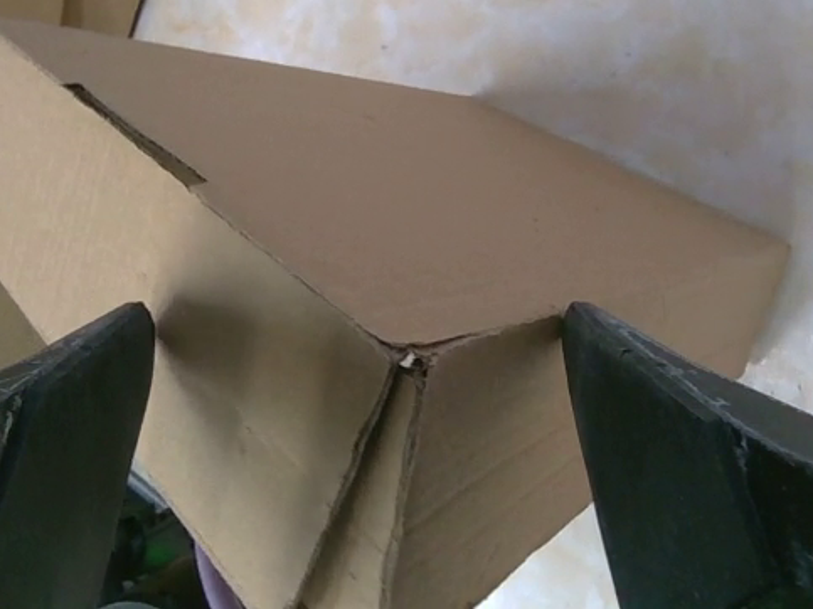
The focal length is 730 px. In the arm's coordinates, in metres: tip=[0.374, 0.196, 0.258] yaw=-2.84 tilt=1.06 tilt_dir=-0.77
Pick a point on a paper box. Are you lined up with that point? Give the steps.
Paper box: pixel (354, 233)
Where the gripper would land, going straight down: (358, 317)
Error right in the image ≈ -0.005 m
Error up in the image ≈ 0.017 m
Image right, in the arm's axes = (cos(yaw), sin(yaw)) = (cos(-2.84), sin(-2.84)) = (-0.955, -0.297)
Image up, in the arm's axes = (-sin(yaw), cos(yaw)) = (0.297, -0.955)
Move = error right × image right + error up × image up = -0.005 × (-0.955, -0.297) + 0.017 × (0.297, -0.955) = (0.010, -0.015) m
New position = tip + move = (0.374, 0.196) + (0.010, -0.015) = (0.384, 0.181) m
Length of the move = √(0.010² + (-0.015)²) = 0.018 m
Lined up (within 0.02 m)? 0.018 < 0.02, so yes
